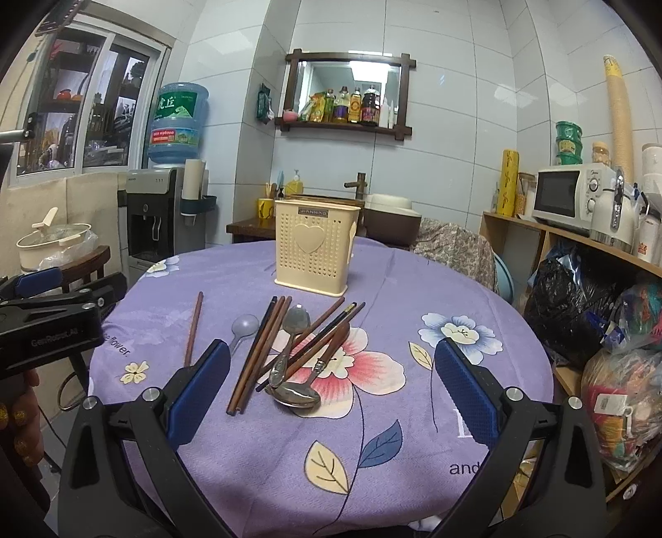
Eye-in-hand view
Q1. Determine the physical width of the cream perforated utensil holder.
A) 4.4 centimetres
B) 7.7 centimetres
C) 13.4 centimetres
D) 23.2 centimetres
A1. C) 13.4 centimetres

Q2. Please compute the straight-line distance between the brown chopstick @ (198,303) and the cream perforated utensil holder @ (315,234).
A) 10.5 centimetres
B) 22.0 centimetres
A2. B) 22.0 centimetres

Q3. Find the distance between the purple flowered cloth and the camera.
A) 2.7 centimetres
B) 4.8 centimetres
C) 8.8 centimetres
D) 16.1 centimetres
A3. D) 16.1 centimetres

